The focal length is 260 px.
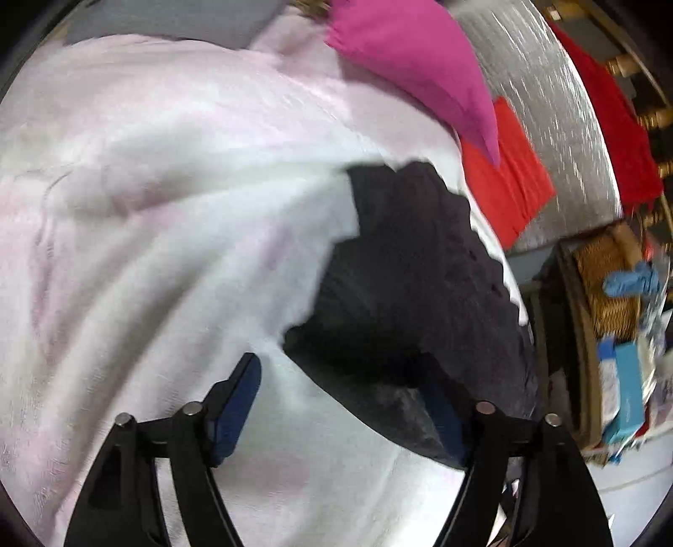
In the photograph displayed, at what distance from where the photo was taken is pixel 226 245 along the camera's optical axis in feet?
0.389

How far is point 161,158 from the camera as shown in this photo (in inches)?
4.05

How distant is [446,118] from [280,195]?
322mm

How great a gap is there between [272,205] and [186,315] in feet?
0.270

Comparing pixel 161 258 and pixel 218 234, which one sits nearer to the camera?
pixel 161 258

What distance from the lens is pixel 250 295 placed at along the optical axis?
4.75 inches

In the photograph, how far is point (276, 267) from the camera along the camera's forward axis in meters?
0.135

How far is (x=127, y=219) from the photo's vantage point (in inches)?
3.40

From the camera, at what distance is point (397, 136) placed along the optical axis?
30.7cm

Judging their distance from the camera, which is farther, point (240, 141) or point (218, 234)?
point (240, 141)

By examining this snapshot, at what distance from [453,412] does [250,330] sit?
0.301 ft

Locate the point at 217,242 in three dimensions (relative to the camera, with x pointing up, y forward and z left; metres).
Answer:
(0.023, 0.116, 0.058)

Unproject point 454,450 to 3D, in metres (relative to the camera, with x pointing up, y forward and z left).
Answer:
(-0.050, 0.063, -0.036)

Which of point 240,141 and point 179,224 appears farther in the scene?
point 240,141

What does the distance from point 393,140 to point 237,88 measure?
22.2 cm

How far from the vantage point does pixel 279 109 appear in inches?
7.29

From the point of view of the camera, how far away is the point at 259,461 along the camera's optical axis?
96 mm

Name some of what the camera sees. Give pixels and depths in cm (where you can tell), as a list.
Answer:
- white bedspread (168, 253): 9.7 cm
- red cloth (610, 126)
- silver quilted cover (560, 126)
